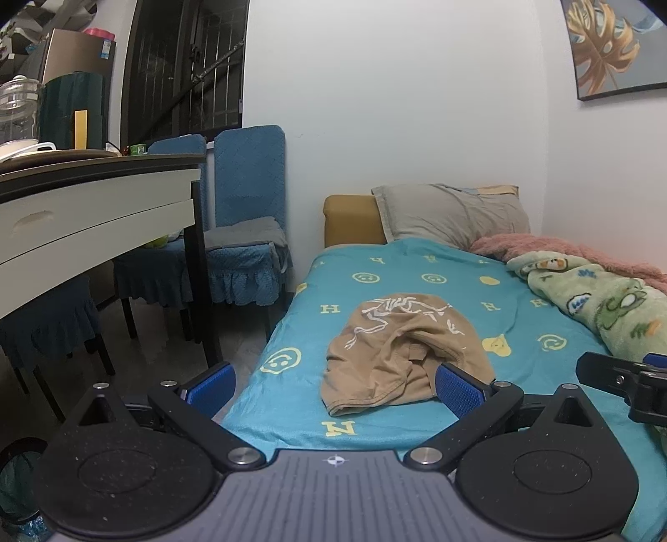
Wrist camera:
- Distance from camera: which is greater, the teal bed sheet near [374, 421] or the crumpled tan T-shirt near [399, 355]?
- the crumpled tan T-shirt
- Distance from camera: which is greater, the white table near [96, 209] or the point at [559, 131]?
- the point at [559, 131]
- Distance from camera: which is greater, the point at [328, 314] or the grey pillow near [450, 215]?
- the grey pillow near [450, 215]
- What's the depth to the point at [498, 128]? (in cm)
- 119 cm
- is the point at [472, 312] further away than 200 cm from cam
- no
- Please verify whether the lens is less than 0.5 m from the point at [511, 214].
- no
